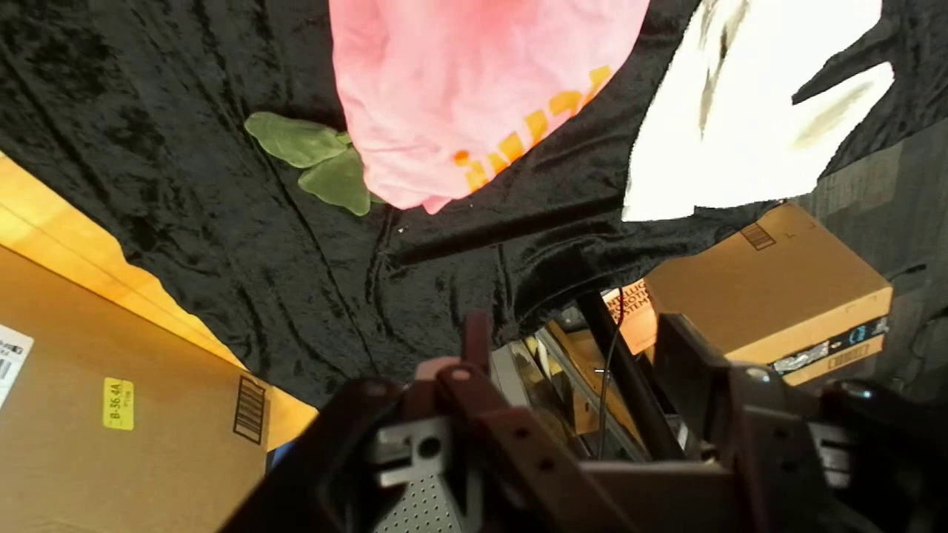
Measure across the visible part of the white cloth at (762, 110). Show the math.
Actual size ~ 21.0 cm
Opposite edges: (648, 110), (869, 110)
Apparent size = 869 - 648 = 221 px
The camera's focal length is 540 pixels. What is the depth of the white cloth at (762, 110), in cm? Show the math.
Distance from the camera = focal length * actual size / apparent size = 540 * 21.0 / 221 = 51.3 cm
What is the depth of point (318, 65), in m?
0.428
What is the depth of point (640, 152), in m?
0.528
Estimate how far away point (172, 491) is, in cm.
47.6
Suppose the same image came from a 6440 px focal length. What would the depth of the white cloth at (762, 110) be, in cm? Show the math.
Distance from the camera = focal length * actual size / apparent size = 6440 * 21.0 / 221 = 611.9 cm
